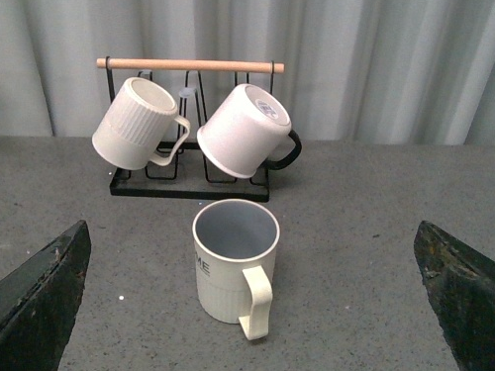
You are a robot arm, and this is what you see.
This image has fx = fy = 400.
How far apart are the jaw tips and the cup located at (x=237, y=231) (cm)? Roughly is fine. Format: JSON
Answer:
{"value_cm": 34}
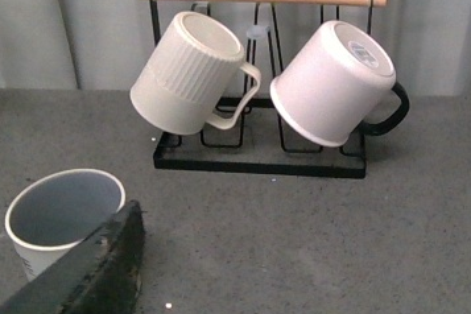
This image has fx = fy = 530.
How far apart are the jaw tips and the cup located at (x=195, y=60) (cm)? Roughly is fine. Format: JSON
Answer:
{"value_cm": 39}
